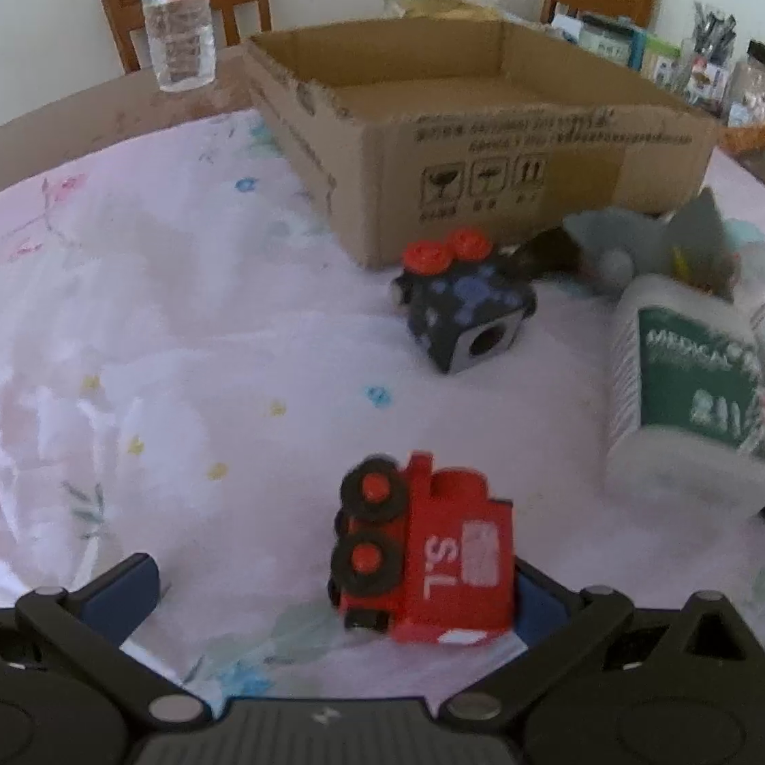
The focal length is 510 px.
Input: Measure the width of the red toy train at (424, 551) from the image. Tell me briefly.
Output: To grasp the red toy train at (424, 551), the gripper must open about 1.8in.
